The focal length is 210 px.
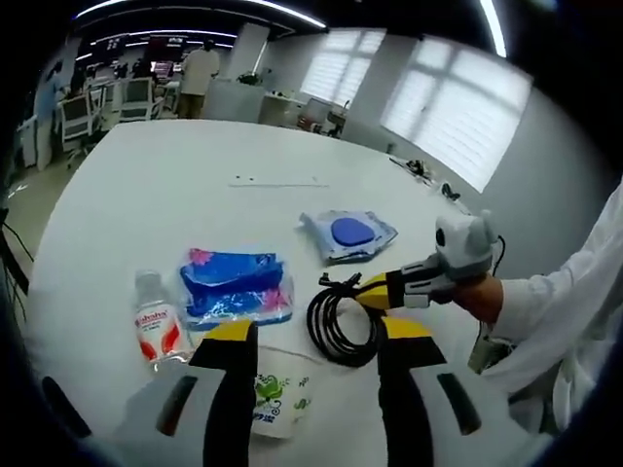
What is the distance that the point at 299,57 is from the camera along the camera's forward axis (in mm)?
3622

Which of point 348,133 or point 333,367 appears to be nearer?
point 333,367

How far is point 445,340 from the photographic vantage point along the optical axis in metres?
0.289

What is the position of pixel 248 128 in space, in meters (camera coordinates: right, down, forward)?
(-0.300, -0.449, 0.781)

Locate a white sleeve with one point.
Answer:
(573, 302)

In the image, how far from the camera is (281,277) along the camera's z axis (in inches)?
9.79

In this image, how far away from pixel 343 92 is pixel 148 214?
3.696 metres

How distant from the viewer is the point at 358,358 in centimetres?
21.8

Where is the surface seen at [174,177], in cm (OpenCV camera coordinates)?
(-31.2, -11.9, 35.9)

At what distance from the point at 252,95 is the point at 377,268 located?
61.29 inches

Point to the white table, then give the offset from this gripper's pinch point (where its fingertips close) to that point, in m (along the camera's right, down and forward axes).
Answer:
(195, 165), offset (-0.298, -0.212, 0.298)

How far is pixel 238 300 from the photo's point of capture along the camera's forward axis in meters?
0.221

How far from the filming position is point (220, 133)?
25.13 inches

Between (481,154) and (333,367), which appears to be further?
(481,154)

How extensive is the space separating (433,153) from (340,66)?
246.9 centimetres

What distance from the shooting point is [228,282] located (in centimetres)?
21.8

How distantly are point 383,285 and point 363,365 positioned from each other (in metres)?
0.110

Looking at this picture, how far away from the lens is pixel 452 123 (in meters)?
1.805
